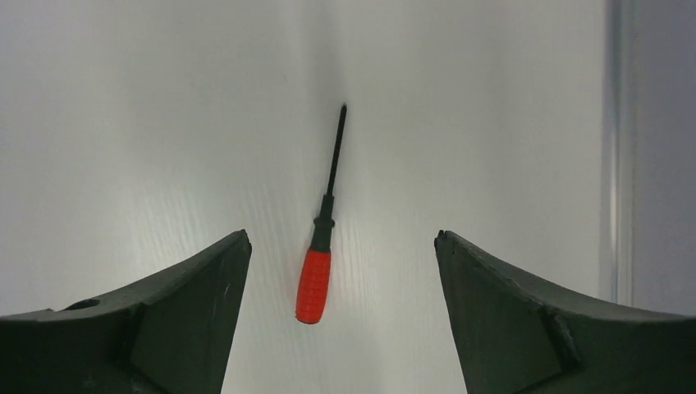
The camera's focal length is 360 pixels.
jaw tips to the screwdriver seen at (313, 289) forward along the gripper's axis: 1.5 inches
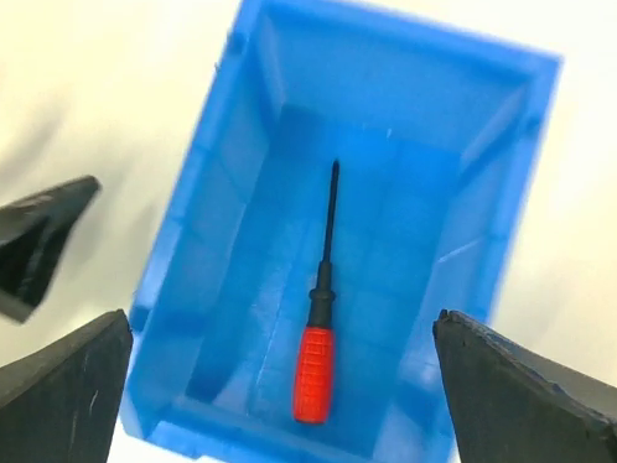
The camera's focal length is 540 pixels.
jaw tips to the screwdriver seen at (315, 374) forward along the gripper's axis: 2.5 inches
